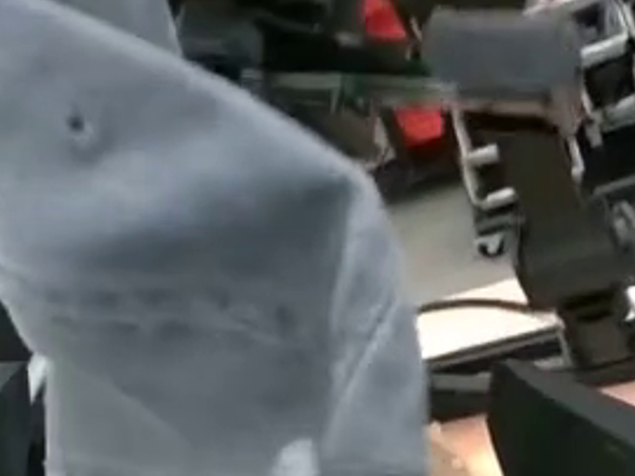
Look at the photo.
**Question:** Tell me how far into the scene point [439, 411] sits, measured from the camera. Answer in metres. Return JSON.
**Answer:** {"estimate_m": 0.694}

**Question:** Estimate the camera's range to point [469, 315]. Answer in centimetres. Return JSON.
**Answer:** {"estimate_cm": 82.6}

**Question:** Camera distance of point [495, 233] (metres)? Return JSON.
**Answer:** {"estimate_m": 2.361}

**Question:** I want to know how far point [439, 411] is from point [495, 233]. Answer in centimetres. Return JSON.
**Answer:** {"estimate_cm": 172.3}

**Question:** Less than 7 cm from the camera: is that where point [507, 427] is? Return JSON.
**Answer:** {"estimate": false}

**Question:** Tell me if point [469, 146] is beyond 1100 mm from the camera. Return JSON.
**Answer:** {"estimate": true}

